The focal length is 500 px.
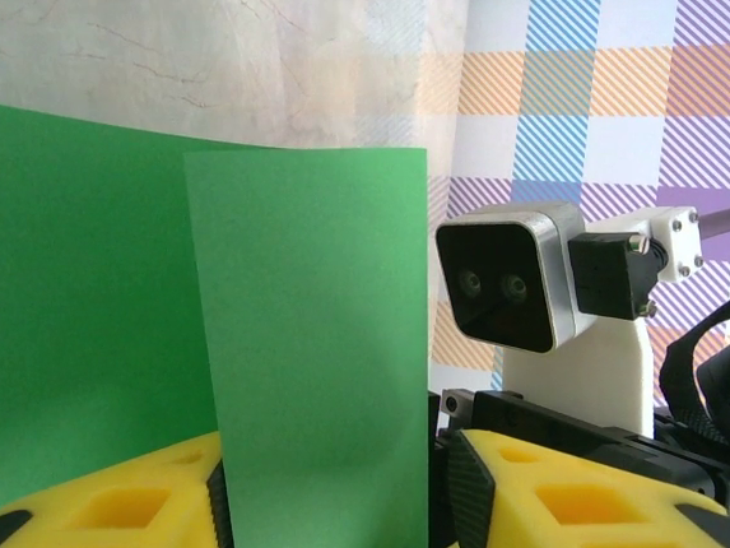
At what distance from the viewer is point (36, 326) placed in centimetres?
10.1

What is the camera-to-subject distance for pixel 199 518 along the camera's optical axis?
63 millimetres

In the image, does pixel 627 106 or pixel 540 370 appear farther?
pixel 627 106

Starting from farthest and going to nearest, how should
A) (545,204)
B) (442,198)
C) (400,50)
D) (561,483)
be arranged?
(442,198), (400,50), (545,204), (561,483)

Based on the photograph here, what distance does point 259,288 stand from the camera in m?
0.069

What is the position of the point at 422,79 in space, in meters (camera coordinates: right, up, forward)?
(0.049, 0.167, 0.428)

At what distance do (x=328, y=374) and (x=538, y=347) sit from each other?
94mm

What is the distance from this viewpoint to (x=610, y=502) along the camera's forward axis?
6.8cm

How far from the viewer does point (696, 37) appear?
60.0 cm

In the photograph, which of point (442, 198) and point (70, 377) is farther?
point (442, 198)

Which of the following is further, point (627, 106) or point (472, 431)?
point (627, 106)

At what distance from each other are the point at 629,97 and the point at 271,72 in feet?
1.918

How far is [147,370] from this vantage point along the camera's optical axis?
13.5cm

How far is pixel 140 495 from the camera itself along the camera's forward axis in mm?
70

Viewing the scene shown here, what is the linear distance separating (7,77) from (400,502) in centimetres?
10.7

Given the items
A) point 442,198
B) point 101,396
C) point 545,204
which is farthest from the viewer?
point 442,198

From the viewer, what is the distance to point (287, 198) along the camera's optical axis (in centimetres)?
6.8

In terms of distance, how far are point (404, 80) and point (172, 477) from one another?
35.1 cm

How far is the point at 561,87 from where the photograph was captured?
63.7cm

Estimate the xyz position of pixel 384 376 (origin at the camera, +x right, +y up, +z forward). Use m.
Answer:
(0.003, -0.017, 0.082)

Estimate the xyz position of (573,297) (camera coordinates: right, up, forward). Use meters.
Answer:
(0.060, -0.007, 0.146)

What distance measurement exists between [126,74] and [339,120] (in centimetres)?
14.7

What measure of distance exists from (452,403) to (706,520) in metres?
0.129
